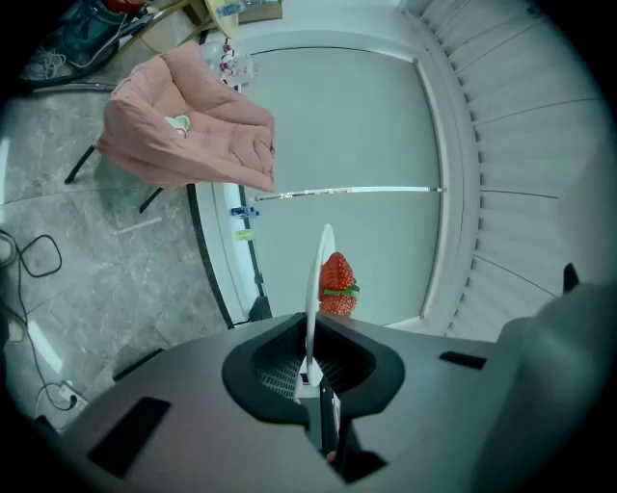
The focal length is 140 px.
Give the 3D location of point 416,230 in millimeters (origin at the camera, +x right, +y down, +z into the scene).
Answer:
(1196, -136, 1377)

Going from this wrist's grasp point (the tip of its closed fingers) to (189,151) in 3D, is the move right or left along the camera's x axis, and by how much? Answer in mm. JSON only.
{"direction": "left", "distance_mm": 413}

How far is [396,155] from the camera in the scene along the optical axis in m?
1.178

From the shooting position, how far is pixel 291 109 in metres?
1.060

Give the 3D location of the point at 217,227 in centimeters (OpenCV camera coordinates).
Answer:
(-76.1, -12.9, 111.1)

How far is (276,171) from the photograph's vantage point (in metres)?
1.215

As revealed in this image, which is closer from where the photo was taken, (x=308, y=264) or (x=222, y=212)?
(x=222, y=212)

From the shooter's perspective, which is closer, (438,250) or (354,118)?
(354,118)

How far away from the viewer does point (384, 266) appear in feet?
4.821

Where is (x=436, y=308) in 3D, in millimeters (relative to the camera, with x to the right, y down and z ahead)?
(1728, 886, 1484)

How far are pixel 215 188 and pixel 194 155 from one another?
2.418 ft

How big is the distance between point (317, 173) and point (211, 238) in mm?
1095

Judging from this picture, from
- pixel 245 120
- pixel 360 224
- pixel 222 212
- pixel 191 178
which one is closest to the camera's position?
pixel 191 178

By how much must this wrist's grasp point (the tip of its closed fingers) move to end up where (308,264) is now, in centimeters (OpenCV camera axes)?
(-0.6, 15.9, 132.4)

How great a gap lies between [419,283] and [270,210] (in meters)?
1.977

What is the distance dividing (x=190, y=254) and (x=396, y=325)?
2.553 m

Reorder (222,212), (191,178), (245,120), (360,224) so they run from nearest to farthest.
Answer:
(191,178) → (245,120) → (222,212) → (360,224)

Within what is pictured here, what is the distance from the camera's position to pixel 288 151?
117.0 centimetres

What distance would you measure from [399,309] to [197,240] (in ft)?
8.088

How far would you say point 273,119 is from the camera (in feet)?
2.522

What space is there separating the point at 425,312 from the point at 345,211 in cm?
188.8

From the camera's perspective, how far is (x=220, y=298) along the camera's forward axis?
131.3 centimetres

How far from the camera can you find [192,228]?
1.093m

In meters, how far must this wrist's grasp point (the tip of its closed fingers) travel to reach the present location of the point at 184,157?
0.598

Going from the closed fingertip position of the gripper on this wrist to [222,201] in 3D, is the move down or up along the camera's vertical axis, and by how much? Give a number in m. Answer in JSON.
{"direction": "up", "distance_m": 0.387}

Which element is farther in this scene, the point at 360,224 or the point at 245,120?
the point at 360,224

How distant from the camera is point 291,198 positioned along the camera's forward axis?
1277 millimetres
